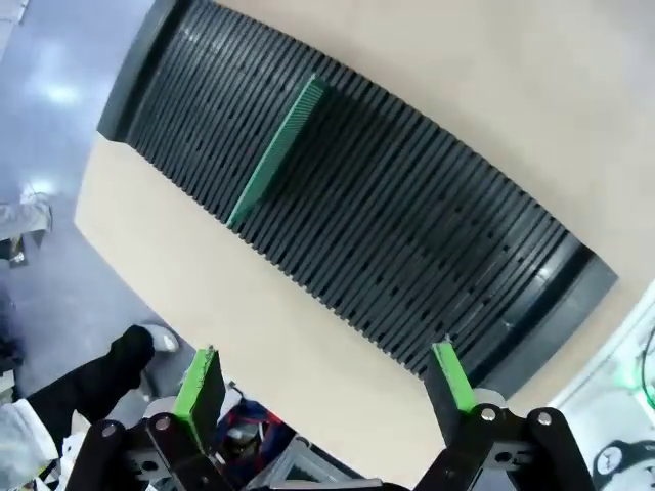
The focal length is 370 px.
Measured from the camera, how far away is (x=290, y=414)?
0.387 metres

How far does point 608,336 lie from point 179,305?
0.451 m

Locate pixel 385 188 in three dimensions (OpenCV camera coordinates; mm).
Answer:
(46, -49, 286)

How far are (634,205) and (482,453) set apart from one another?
29.2 centimetres

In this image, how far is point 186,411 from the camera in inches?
3.97

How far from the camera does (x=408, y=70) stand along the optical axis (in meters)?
0.279

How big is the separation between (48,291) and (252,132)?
2465mm

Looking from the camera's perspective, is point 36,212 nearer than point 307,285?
No

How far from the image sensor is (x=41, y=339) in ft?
7.107

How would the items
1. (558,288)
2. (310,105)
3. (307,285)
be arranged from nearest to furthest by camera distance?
(558,288), (310,105), (307,285)

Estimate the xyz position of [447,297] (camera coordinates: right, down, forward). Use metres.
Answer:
(0.097, 0.037, 0.286)

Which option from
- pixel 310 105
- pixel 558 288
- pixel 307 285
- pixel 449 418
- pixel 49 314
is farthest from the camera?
pixel 49 314

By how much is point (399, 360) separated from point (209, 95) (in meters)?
0.297

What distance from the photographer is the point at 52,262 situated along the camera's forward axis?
1.881m

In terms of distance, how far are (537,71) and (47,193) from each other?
95.33 inches

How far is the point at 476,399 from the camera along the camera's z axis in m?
0.101

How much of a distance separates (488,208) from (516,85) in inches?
4.24

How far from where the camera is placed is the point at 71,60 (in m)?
1.524

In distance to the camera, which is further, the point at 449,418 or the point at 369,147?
the point at 369,147

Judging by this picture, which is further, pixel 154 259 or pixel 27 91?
pixel 27 91

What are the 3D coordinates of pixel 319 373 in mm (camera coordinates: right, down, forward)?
(-7, 123, 359)

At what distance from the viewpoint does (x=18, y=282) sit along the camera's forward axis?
2.128 meters

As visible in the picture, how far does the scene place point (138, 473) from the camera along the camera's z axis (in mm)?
87
